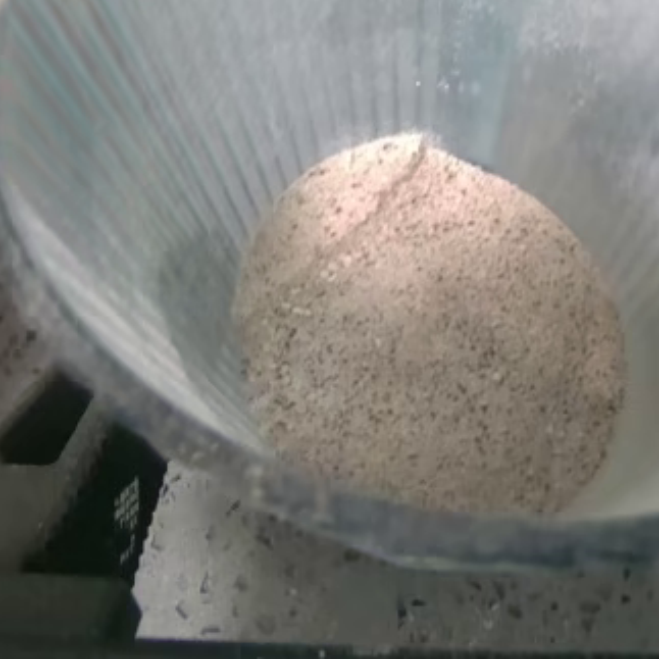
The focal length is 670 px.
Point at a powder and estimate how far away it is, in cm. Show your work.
Pixel: (425, 313)
Opposite edges: (243, 263), (620, 389)
Size in the image = sqrt((620 - 243)^2 + (389 - 263)^2) = 397 px
Actual size ≈ 9.1 cm
Distance = focal length * actual size / size in the image = 670 * 9.1 / 397 = 15.4 cm
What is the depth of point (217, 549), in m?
0.14
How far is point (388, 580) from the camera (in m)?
0.13
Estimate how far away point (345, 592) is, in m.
0.13
